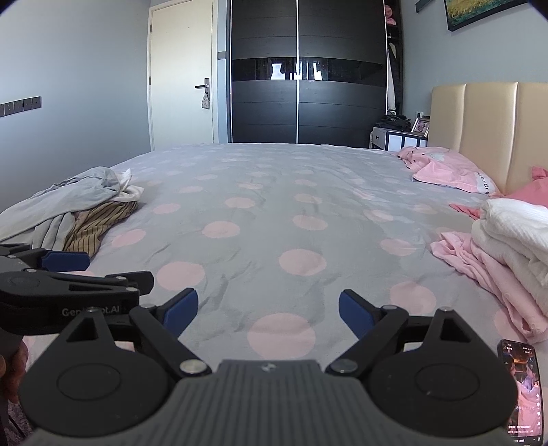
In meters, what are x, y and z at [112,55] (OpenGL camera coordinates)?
(-1.490, 1.655, -1.652)

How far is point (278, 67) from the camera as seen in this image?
7.171 feet

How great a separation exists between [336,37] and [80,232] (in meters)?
2.647

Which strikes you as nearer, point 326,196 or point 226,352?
point 226,352

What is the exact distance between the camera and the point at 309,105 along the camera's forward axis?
2.302 metres

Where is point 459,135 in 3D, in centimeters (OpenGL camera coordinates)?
(108.5, 54.8, -109.9)

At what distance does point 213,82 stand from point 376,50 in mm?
1703

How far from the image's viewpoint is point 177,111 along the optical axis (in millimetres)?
2457

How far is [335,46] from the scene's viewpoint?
1983mm

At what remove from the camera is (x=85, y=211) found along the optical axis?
0.440 metres

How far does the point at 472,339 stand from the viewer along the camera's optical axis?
5.7cm

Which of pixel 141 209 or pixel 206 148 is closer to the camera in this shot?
pixel 141 209

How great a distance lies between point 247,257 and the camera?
1.316 ft

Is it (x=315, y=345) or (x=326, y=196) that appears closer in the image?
(x=315, y=345)

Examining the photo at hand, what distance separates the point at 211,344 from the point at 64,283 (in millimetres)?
177

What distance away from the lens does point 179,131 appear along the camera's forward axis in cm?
256.1

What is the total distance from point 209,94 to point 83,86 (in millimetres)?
1293
